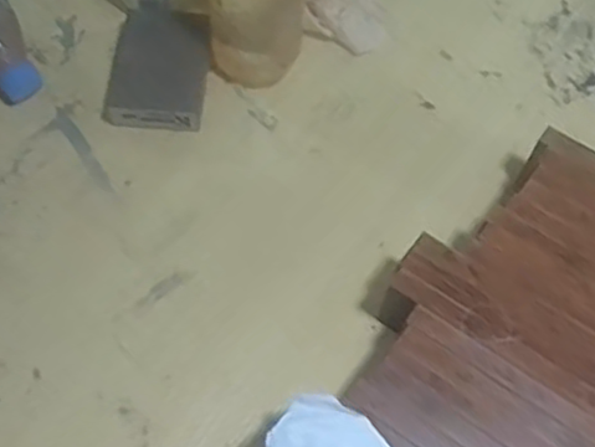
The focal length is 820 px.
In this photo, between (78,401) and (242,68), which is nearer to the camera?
(78,401)

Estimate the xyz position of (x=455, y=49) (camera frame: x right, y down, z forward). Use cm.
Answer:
(13.1, -14.5, 68.9)

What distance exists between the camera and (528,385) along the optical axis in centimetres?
49.4

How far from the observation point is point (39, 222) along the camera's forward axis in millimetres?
606

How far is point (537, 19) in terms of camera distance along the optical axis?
0.707 meters

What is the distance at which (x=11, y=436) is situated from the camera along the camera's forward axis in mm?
527

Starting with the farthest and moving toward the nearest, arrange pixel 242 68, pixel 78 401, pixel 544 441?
pixel 242 68 → pixel 78 401 → pixel 544 441

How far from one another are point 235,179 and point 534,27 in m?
0.290

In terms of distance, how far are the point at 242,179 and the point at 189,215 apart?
0.051m

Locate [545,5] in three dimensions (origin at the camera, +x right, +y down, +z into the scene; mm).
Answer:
(213, -187, 715)

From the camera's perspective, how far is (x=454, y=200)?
0.626 m

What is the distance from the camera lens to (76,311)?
0.566 m

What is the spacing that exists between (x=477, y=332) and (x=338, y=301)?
0.361ft

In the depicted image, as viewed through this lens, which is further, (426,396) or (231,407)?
(231,407)

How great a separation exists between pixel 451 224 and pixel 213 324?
0.194m

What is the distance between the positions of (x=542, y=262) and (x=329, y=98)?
226 millimetres

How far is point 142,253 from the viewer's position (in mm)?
594

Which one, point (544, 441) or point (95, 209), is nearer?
point (544, 441)

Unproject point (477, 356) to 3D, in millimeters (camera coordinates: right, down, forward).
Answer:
(109, 81, 501)

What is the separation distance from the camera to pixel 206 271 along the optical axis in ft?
1.933

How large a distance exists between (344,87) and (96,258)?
0.242 m

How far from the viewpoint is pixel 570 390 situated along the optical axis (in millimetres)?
493

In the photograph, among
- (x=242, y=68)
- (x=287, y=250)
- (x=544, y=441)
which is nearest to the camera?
(x=544, y=441)
